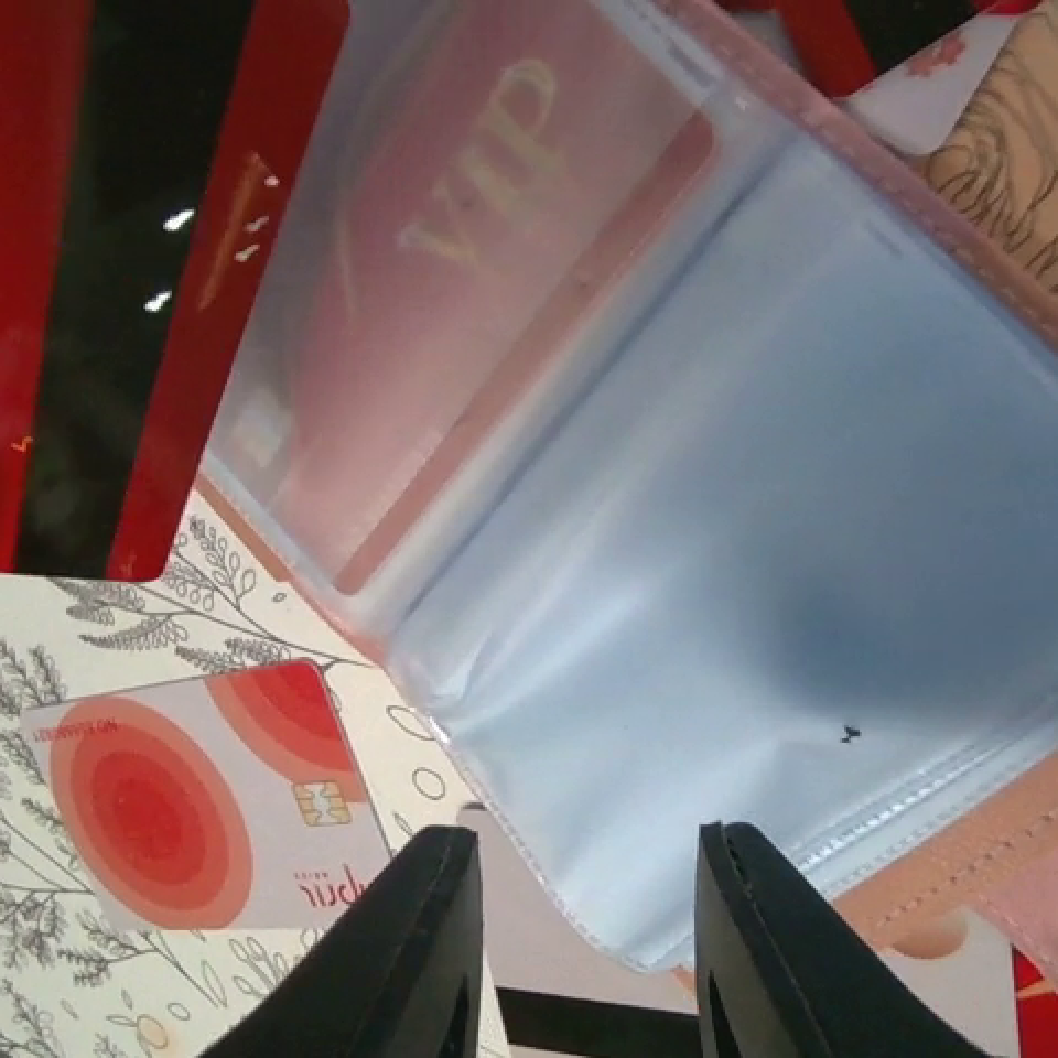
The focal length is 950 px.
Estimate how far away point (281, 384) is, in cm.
13.7
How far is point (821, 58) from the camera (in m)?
0.10
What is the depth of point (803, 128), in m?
0.10
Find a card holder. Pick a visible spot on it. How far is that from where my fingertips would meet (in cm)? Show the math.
Where the fingertips would meet: at (600, 874), depth ≈ 9.5 cm
Card holder: at (827, 574), depth ≈ 11.2 cm
Ahead = object depth - fingertip depth = 11.2 - 9.5 = 1.7 cm
Right of the fingertips ≈ 2.7 cm
Down from the fingertips ≈ -3.0 cm
Distance = sqrt(ahead^2 + right^2 + down^2) = sqrt(1.7^2 + 2.7^2 + (-3.0)^2) = 4.4 cm
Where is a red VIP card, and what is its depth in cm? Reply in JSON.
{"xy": [203, 776], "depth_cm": 18.4}
